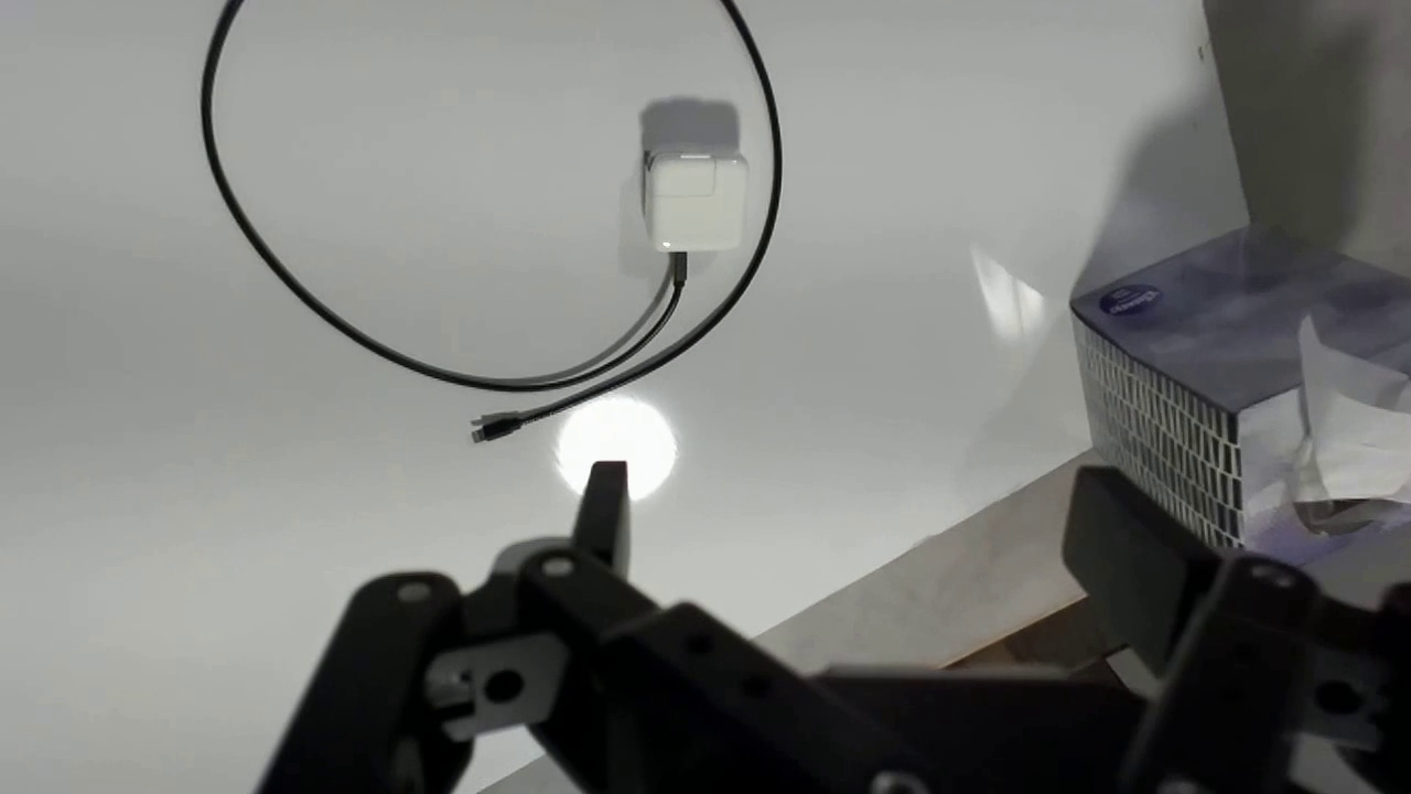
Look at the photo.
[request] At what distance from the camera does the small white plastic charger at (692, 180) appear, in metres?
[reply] 0.366 m
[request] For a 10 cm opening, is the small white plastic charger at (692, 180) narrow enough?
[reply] yep
